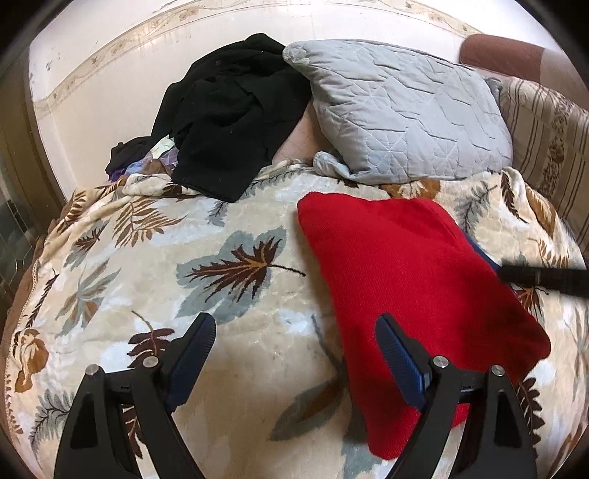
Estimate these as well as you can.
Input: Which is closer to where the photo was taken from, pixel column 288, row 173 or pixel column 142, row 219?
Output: pixel column 142, row 219
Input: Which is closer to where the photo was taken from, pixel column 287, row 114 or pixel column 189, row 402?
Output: pixel column 189, row 402
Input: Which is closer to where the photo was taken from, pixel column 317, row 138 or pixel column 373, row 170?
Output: pixel column 373, row 170
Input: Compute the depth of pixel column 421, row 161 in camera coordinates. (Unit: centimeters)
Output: About 32.8 centimeters.
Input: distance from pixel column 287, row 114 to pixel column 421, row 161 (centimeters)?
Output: approx 28.1 centimeters
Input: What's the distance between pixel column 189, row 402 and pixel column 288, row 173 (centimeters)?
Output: They're about 40.2 centimeters apart.
